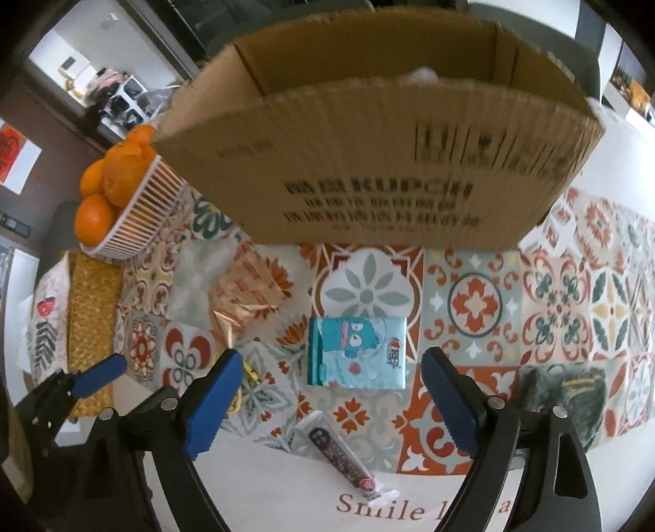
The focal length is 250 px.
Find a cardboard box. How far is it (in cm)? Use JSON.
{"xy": [301, 131], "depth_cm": 9.2}
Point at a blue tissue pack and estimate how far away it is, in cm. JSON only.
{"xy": [351, 351], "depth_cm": 17.0}
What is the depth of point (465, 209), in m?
0.13
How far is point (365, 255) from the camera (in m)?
0.21
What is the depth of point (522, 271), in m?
0.17
